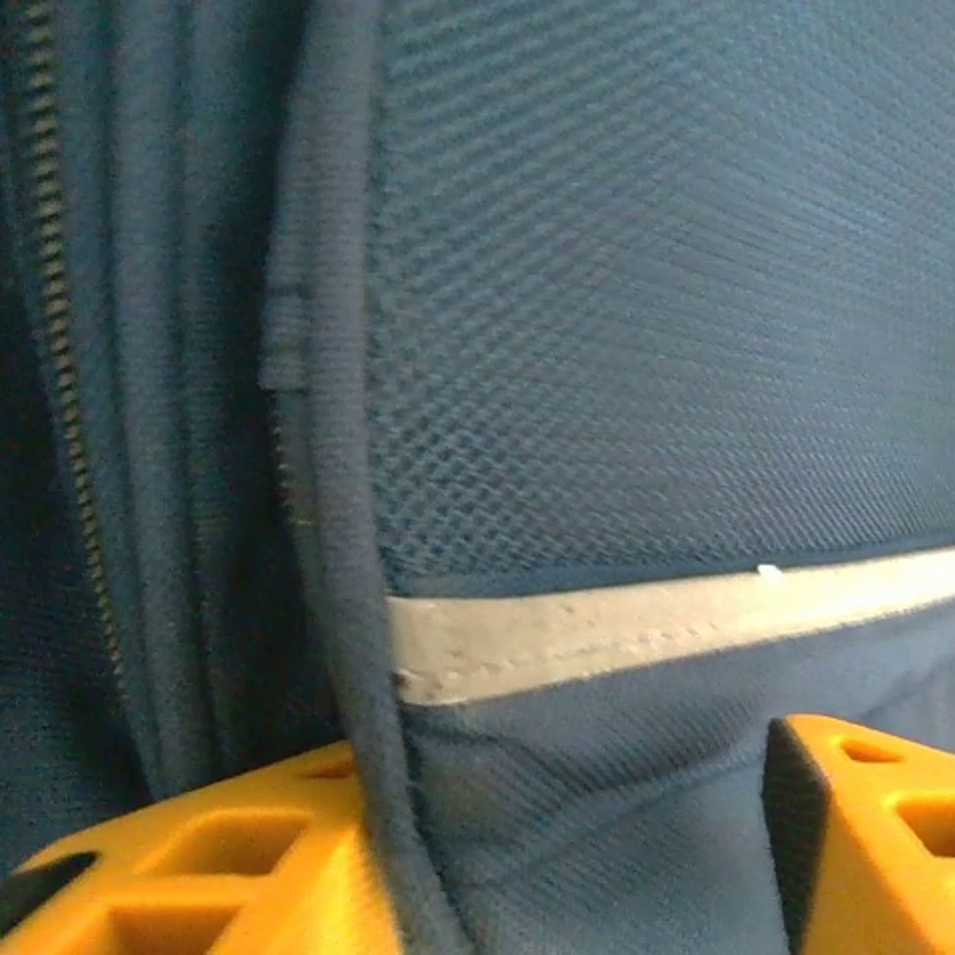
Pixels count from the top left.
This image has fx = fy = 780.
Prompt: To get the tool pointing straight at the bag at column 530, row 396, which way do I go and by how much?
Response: Left by 1 cm; up by 5 cm.

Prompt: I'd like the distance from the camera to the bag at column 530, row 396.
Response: Approx. 7 cm.

